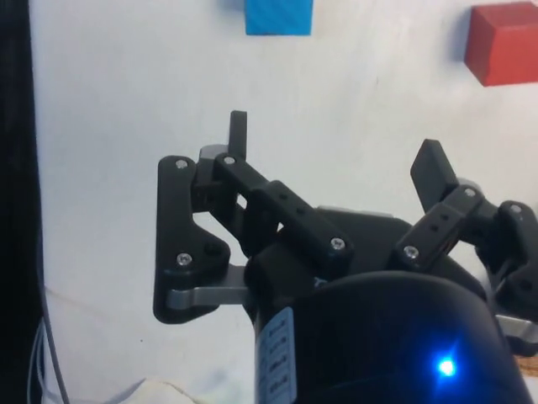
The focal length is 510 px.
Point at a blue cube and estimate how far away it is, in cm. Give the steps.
Location: (280, 16)
Endpoints: (245, 17), (312, 17)
Apparent size = 312 - 245 = 67 px
True size ~ 4.8 cm
Depth = focal length * true size / apparent size = 510 * 4.8 / 67 = 36.5 cm
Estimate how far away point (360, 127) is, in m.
0.50
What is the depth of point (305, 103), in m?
0.48
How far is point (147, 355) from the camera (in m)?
0.71
